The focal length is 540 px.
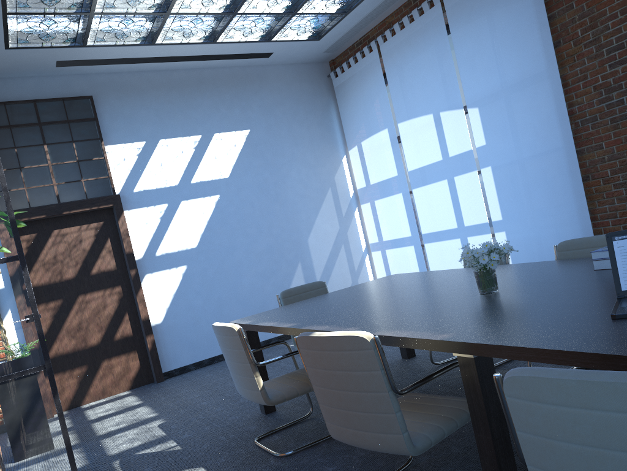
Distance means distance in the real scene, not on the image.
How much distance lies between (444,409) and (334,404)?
0.54 m

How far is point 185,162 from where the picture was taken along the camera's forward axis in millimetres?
7356

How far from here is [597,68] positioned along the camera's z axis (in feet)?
16.2

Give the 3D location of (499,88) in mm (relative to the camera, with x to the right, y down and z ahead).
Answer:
(1992, -1811, 5817)

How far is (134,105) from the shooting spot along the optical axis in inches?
279

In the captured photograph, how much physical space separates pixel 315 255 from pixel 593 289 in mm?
5777

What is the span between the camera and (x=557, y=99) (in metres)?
5.27

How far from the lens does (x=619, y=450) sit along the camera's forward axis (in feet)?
3.78

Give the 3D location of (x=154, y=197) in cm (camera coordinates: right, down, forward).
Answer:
(-209, -78, 712)

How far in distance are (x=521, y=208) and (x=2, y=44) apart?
225 inches

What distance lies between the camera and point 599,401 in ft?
3.76

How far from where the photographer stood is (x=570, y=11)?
5.05m

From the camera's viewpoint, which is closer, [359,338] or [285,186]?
[359,338]

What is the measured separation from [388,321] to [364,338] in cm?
75

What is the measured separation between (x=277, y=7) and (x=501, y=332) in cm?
529

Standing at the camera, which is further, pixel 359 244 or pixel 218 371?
pixel 359 244

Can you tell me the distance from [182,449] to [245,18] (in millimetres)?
4771

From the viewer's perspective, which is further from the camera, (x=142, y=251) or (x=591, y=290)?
(x=142, y=251)

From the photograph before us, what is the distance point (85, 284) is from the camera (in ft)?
22.0

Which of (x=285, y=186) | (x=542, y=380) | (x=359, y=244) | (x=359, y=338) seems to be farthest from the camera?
(x=359, y=244)

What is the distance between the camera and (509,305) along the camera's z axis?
2.62 metres

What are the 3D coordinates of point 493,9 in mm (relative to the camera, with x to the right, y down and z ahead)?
(1879, -2586, 5673)

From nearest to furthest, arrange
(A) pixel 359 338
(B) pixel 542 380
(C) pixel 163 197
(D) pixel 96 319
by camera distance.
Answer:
1. (B) pixel 542 380
2. (A) pixel 359 338
3. (D) pixel 96 319
4. (C) pixel 163 197
